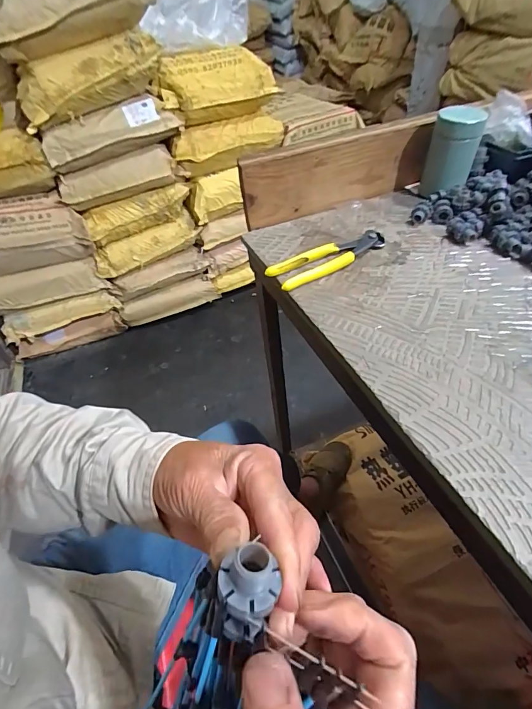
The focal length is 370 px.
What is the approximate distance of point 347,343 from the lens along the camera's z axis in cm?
36.7

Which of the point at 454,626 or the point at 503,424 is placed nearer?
the point at 503,424

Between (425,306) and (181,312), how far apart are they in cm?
129.0

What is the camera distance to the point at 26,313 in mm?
1330

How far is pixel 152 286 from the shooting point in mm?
1490

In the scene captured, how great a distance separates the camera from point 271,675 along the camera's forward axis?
126 millimetres

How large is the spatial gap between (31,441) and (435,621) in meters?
0.756

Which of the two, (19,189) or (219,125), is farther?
(219,125)

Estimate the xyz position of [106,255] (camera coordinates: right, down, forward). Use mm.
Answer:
(-593, -366, 1365)

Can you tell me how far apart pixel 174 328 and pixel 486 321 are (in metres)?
1.310

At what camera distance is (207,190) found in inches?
54.61

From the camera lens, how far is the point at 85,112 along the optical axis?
3.602 ft

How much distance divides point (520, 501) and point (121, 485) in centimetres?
26.1

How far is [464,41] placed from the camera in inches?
67.04

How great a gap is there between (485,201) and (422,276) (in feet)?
0.520

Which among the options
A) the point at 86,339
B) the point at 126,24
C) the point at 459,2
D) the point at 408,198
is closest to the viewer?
the point at 408,198

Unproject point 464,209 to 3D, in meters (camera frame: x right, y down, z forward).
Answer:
(0.268, -0.196, 0.500)

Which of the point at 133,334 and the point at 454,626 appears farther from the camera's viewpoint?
the point at 133,334

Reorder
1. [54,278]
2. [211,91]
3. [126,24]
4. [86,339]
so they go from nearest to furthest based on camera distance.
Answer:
[126,24], [211,91], [54,278], [86,339]

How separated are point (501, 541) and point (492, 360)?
0.163m

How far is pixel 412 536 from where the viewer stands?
29.48 inches

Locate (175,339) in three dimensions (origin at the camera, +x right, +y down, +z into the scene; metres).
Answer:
(-0.370, -0.062, 1.514)

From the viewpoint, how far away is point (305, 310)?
0.410 meters
